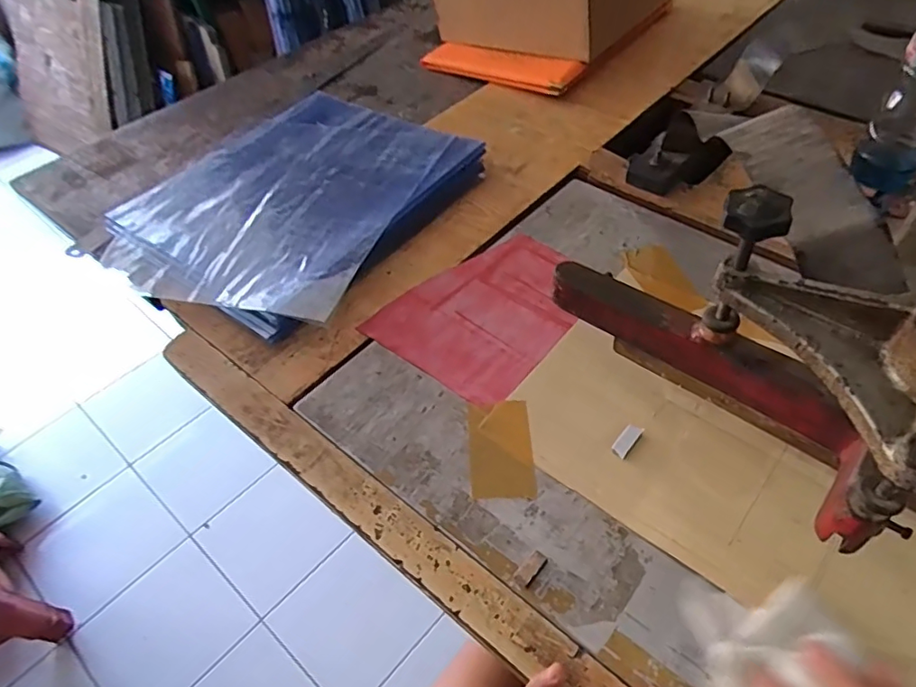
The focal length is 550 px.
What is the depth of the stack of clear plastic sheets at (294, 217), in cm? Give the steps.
Opposite edges: (101, 260), (484, 145)
Physical size ≈ 43.2 cm
Apparent size = √((484 - 101)² + (260 - 145)²) = 400 px
Depth = focal length · physical size / apparent size = 550 · 43.2 / 400 = 59.4 cm
